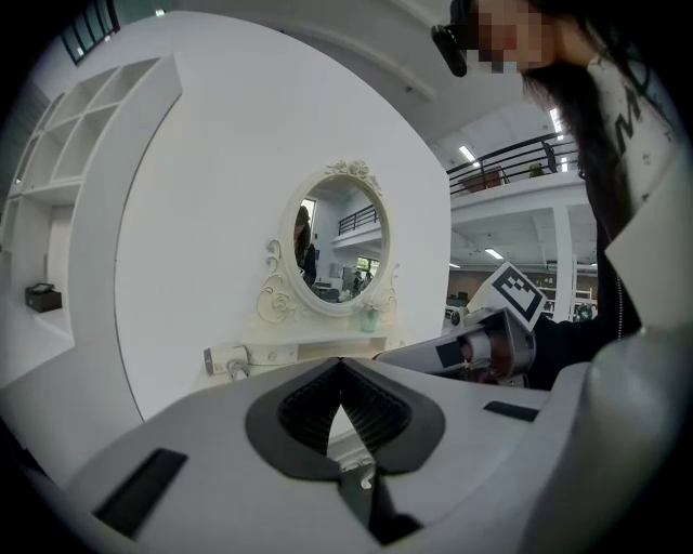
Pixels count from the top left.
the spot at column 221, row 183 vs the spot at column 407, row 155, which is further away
The spot at column 407, row 155.
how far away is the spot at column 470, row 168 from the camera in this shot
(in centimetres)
256.5cm.
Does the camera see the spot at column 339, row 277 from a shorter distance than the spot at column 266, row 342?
Nope.
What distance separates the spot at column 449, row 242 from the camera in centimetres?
111.2cm.
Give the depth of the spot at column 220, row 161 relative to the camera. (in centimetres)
46.4cm.
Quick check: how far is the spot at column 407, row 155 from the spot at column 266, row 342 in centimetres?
125.3cm.
